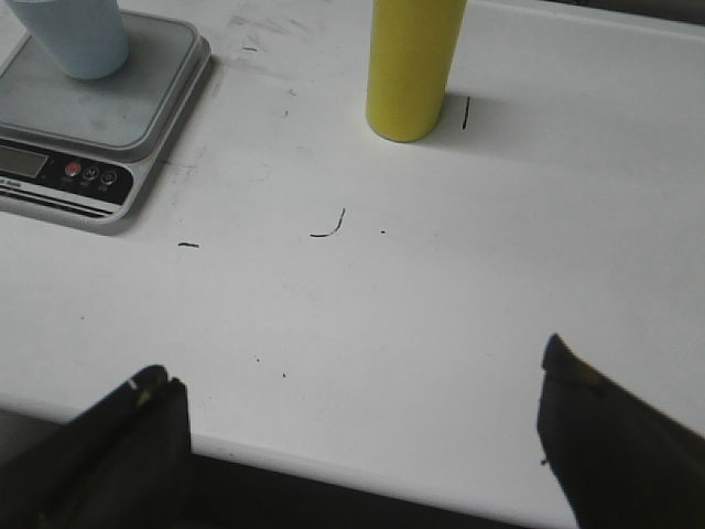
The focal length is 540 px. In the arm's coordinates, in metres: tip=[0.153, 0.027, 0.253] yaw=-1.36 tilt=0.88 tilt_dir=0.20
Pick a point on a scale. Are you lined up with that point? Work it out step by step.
Scale: at (82, 142)
Where the gripper would land, going straight down: (359, 507)
Gap right in the picture ≈ -0.204 m
Gap up in the picture ≈ 0.247 m
Picture right, in the arm's axes = (cos(yaw), sin(yaw)) = (cos(-1.36), sin(-1.36)) = (0.209, -0.978)
Picture up, in the arm's axes = (-sin(yaw), cos(yaw)) = (0.978, 0.209)
Move = gap right × picture right + gap up × picture up = -0.204 × (0.209, -0.978) + 0.247 × (0.978, 0.209) = (0.199, 0.251) m
Goal = tip + move = (0.153, 0.027) + (0.199, 0.251) = (0.352, 0.278) m
Length of the move = √(0.199² + 0.251²) = 0.320 m
Lined up (within 0.02 m)? 0.320 ≥ 0.02, so no
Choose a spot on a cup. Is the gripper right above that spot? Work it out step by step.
Cup: at (82, 35)
Where the gripper would land, going straight down: (359, 507)
Gap right in the picture ≈ -0.193 m
Gap up in the picture ≈ 0.300 m
Picture right, in the arm's axes = (cos(yaw), sin(yaw)) = (cos(-1.36), sin(-1.36)) = (0.209, -0.978)
Picture up, in the arm's axes = (-sin(yaw), cos(yaw)) = (0.978, 0.209)
Move = gap right × picture right + gap up × picture up = -0.193 × (0.209, -0.978) + 0.300 × (0.978, 0.209) = (0.253, 0.251) m
Goal = tip + move = (0.153, 0.027) + (0.253, 0.251) = (0.406, 0.278) m
Length of the move = √(0.253² + 0.251²) = 0.356 m
Lined up (within 0.02 m)? 0.356 ≥ 0.02, so no
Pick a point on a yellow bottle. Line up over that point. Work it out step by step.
Yellow bottle: at (414, 32)
Where the gripper would land, going straight down: (359, 507)
Gap right in the picture ≈ 0.042 m
Gap up in the picture ≈ 0.271 m
Picture right, in the arm's axes = (cos(yaw), sin(yaw)) = (cos(-1.36), sin(-1.36)) = (0.209, -0.978)
Picture up, in the arm's axes = (-sin(yaw), cos(yaw)) = (0.978, 0.209)
Move = gap right × picture right + gap up × picture up = 0.042 × (0.209, -0.978) + 0.271 × (0.978, 0.209) = (0.274, 0.016) m
Goal = tip + move = (0.153, 0.027) + (0.274, 0.016) = (0.427, 0.043) m
Length of the move = √(0.274² + 0.016²) = 0.274 m
Lined up before moving (within 0.02 m)? 0.274 ≥ 0.02, so no
